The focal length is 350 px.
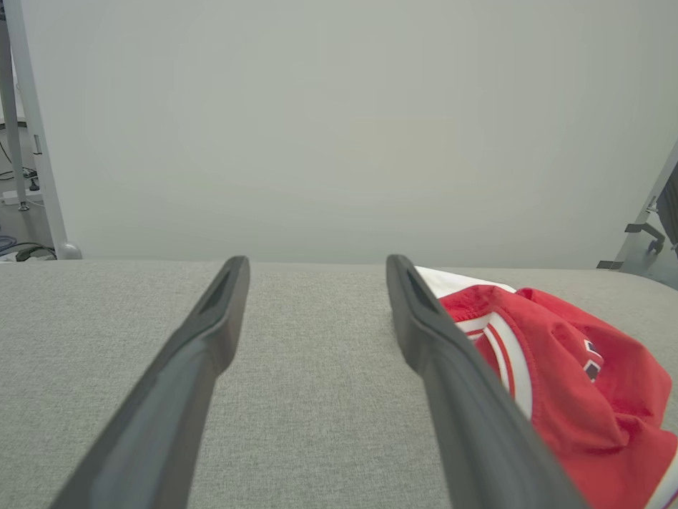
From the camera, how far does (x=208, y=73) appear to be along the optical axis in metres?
0.531

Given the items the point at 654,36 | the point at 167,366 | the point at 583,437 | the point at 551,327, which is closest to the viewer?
the point at 167,366

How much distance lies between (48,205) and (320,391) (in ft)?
2.152

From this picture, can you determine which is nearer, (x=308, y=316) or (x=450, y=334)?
(x=450, y=334)

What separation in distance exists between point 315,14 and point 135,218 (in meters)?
0.481

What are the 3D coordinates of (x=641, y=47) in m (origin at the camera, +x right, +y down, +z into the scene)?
(0.513, -0.350, 0.604)

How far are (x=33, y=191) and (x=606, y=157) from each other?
6.351 feet

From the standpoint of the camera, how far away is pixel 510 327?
26.4 centimetres

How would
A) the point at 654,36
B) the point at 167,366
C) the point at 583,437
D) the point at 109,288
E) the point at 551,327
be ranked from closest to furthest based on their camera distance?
1. the point at 167,366
2. the point at 583,437
3. the point at 551,327
4. the point at 109,288
5. the point at 654,36

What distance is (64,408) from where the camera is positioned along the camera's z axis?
228 millimetres

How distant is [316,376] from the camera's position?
29.1 cm

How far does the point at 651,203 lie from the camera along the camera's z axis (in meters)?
0.768

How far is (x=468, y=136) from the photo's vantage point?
64.4cm

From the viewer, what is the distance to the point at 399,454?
0.245m

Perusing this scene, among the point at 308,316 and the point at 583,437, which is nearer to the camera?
the point at 583,437

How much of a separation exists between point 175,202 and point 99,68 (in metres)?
0.246

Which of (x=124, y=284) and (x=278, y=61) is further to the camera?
(x=278, y=61)

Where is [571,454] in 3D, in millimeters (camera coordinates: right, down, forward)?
(138, 119, 219)

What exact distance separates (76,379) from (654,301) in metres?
0.716

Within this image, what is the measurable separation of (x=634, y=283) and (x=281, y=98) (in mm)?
639

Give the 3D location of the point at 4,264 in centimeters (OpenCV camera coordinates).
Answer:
(-43.0, 1.4, 39.8)

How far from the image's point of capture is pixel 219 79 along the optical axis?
53.8cm

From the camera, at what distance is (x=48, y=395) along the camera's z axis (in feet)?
0.768
